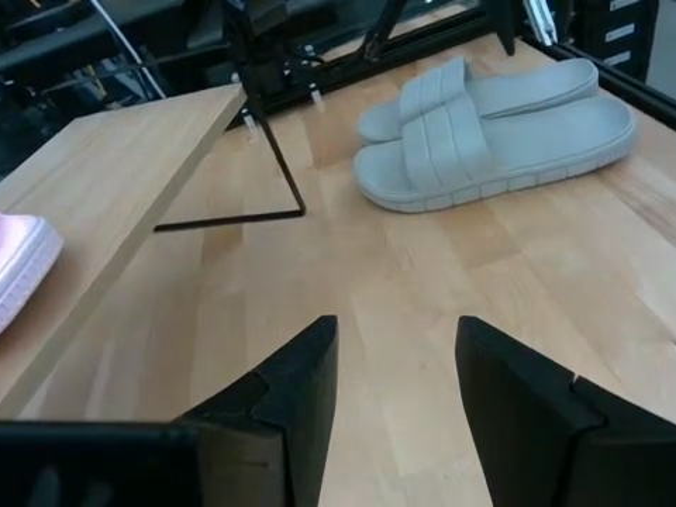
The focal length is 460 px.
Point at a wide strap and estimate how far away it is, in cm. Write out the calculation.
Pixel: (437, 86)
Endpoints: (400, 104), (469, 71)
Size in pixels = √((469 − 400)² + (104 − 71)²) = 76 px
Real size ≈ 8.0 cm
Distance = focal length × real size ÷ size in pixels = 460 × 8.0 ÷ 76 = 48.4 cm
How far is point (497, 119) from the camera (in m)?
0.46
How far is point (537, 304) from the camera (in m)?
0.32
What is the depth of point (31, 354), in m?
0.20
